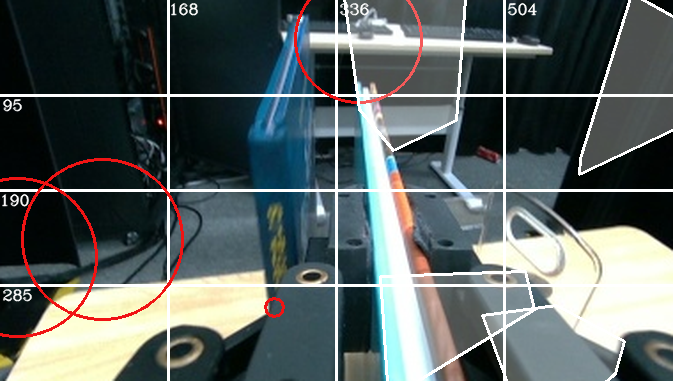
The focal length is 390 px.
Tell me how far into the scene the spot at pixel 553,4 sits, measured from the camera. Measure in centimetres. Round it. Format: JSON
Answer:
{"estimate_cm": 202}
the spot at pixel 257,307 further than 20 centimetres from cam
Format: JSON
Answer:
{"estimate": true}
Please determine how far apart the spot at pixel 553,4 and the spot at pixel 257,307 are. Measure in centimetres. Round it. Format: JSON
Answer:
{"estimate_cm": 231}
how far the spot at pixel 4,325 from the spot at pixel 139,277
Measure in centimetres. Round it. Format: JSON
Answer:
{"estimate_cm": 36}
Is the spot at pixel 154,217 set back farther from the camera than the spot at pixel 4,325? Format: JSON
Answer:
{"estimate": true}
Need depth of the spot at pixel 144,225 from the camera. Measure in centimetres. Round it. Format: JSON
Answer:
{"estimate_cm": 147}
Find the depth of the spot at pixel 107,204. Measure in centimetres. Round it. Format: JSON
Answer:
{"estimate_cm": 140}
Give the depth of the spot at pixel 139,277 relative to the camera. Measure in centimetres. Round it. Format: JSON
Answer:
{"estimate_cm": 135}
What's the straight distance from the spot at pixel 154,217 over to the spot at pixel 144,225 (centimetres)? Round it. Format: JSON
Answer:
{"estimate_cm": 6}
